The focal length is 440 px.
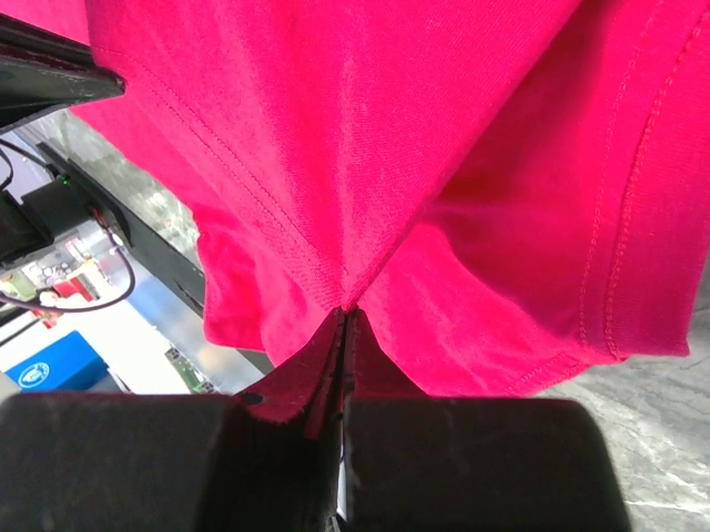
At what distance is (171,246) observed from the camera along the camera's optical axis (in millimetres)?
460

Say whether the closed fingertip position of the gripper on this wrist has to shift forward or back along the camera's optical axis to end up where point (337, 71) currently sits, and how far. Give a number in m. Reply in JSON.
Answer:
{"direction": "back", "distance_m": 0.029}

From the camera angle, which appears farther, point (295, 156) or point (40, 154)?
point (40, 154)

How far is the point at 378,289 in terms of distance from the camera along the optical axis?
21.1 cm

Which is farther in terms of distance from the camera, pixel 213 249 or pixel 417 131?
pixel 213 249

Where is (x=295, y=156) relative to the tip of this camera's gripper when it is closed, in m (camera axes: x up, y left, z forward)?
(0.052, 0.016, -0.012)

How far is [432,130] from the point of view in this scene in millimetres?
113

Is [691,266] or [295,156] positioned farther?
[295,156]

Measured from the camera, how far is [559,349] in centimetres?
14.6

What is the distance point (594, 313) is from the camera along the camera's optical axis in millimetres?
128

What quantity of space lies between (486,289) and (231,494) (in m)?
0.13

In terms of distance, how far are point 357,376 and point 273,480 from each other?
0.04m

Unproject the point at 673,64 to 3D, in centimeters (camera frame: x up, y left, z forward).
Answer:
(4.0, -6.2, 8.6)

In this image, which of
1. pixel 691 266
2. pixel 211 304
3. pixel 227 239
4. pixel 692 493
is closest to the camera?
pixel 691 266

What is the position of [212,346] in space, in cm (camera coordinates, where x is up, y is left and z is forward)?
(-12.0, 22.0, 63.3)

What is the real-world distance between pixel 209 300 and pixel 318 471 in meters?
0.30

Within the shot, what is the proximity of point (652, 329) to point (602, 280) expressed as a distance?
18 millimetres

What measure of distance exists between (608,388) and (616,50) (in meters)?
0.12

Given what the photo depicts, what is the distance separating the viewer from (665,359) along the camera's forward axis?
136mm

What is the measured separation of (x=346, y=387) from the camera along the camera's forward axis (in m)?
0.08

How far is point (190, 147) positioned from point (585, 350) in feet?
0.51

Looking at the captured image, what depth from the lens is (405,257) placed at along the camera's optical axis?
0.19 m

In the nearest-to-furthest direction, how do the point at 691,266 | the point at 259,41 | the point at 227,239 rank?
the point at 691,266 < the point at 259,41 < the point at 227,239

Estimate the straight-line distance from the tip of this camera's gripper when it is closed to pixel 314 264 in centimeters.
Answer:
2.2

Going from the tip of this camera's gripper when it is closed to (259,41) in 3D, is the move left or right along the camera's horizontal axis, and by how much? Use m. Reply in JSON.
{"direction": "left", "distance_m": 0.025}

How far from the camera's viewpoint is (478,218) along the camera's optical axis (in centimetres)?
14.5

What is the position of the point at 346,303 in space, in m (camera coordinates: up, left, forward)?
(-0.013, 0.006, 0.143)
